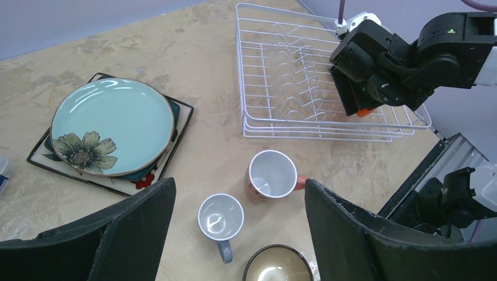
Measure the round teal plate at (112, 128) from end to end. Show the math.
True span ~ 19.5 cm
Edges: (53, 120), (171, 133)
Span in pixels = sqrt((171 - 53)**2 + (133 - 120)**2) = 119 px
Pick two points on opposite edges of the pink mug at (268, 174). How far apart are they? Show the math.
True span ~ 8.8 cm
Edges: (245, 179), (296, 169)
Span in pixels = sqrt((296 - 245)**2 + (179 - 169)**2) = 52 px
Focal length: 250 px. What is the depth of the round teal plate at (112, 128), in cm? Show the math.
Depth = focal length * true span / span in pixels = 250 * 19.5 / 119 = 41.0 cm
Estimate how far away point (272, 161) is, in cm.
45.0
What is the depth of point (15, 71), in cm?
49.3
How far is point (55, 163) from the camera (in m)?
0.417
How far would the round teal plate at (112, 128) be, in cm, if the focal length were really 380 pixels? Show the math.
Depth = focal length * true span / span in pixels = 380 * 19.5 / 119 = 62.3 cm
